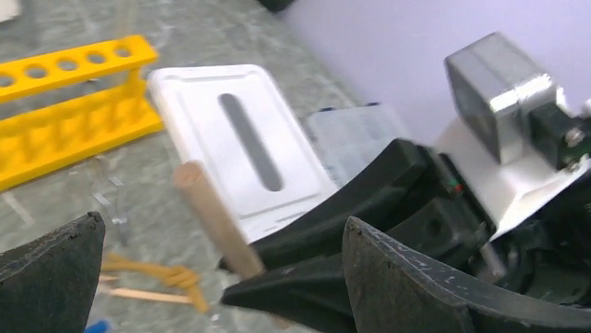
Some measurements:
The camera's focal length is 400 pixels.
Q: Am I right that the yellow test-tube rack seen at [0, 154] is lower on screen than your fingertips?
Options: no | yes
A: no
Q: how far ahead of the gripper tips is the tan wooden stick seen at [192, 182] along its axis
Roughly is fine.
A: 18 mm
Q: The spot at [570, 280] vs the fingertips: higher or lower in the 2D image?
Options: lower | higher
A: lower
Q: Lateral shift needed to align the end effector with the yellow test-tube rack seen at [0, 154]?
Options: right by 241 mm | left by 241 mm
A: left by 241 mm
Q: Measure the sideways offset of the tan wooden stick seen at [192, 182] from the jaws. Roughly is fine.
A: left by 13 mm
